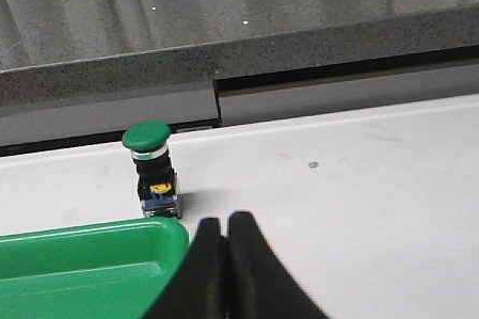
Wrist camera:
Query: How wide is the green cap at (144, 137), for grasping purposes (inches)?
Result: 1.4 in
